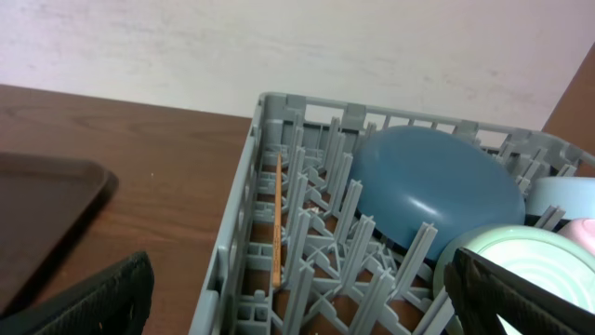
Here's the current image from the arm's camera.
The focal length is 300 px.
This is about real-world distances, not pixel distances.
distance from point <542, 181> to point <336, 287> is roughly 292 millimeters
From the camera's viewpoint, the farther of point <375, 135> and point <383, 96> is point <383, 96>.
The depth of point <204, 272> is 286 millimeters.
